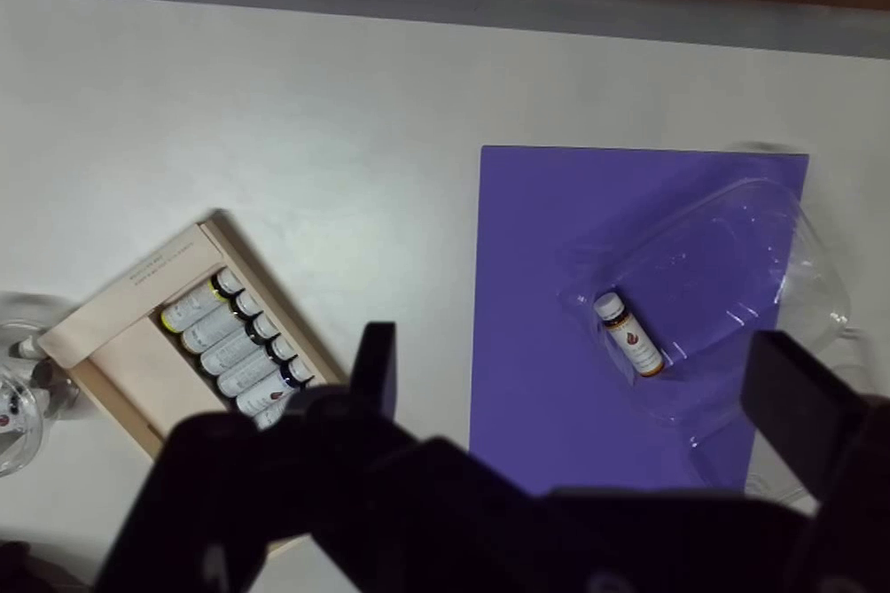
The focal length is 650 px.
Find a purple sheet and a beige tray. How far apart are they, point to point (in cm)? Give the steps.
Purple sheet: at (532, 230), depth ≈ 53.6 cm
Beige tray: at (135, 292), depth ≈ 53.2 cm
Gap across the image ≈ 32.9 cm
Depth gap = 53.6 − 53.2 = 0.4 cm
Straight-line distance = √(gap across the image² + depth gap²) = √(32.9² + 0.4²) = 32.9 cm
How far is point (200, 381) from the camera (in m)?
0.579
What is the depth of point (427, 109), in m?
0.509
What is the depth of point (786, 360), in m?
0.142
